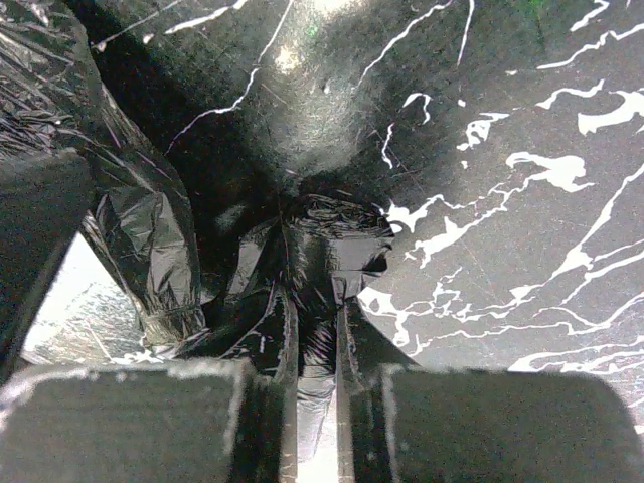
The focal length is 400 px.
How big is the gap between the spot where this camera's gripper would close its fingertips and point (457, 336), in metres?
0.06

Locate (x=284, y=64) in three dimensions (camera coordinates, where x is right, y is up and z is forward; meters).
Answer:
(-0.011, 0.047, 0.101)

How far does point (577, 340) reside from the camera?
5.87 inches

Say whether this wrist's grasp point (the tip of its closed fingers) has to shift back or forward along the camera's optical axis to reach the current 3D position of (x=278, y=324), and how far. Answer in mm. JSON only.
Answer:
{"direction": "back", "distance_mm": 46}

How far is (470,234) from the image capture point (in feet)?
0.41

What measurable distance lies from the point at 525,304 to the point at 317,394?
0.08m

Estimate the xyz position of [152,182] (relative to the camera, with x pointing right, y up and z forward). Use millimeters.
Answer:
(-51, 18, 115)

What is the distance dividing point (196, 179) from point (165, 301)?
4.1 cm

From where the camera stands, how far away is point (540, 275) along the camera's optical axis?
13.2cm

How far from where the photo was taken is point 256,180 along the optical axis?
0.416 ft

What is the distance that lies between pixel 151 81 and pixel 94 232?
0.152ft

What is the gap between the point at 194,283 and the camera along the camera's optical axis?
0.13m

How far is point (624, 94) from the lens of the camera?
92 millimetres

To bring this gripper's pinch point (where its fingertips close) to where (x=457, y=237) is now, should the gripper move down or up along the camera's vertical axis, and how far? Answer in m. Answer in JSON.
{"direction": "up", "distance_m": 0.022}

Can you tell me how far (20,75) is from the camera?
0.321 ft

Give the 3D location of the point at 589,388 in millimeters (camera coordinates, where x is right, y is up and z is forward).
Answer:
(22, -12, 33)

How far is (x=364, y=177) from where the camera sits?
0.391ft

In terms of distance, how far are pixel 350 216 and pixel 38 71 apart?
0.293 ft

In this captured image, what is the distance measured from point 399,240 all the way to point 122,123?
91 mm

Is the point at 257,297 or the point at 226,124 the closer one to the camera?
the point at 226,124

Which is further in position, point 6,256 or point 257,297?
point 257,297

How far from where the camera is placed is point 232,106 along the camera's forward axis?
11.1 centimetres

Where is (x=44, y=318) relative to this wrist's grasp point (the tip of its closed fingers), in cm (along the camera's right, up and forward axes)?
(-14.9, -2.0, 6.0)

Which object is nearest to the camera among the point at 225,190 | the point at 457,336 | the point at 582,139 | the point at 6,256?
the point at 6,256

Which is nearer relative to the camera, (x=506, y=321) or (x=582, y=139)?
(x=582, y=139)

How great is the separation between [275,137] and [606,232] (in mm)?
103

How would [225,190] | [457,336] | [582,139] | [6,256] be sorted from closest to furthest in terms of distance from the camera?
[6,256] → [582,139] → [225,190] → [457,336]
